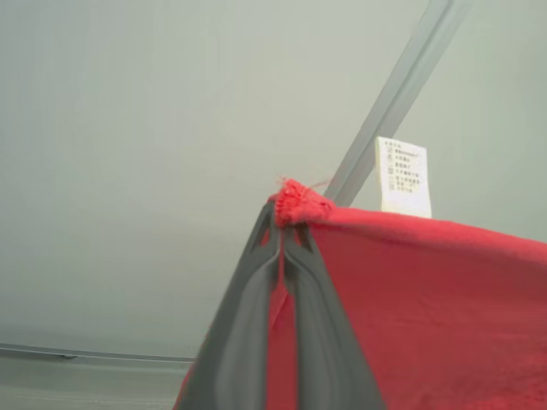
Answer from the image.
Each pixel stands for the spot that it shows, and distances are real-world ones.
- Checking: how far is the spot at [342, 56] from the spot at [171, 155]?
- 0.299 metres
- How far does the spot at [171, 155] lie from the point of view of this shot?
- 0.431 metres
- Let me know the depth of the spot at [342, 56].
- 0.405 metres
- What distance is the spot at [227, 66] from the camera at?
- 0.380 metres
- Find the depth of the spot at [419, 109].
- 0.482 metres
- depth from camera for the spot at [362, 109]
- 0.459 metres
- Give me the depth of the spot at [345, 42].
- 0.395 metres
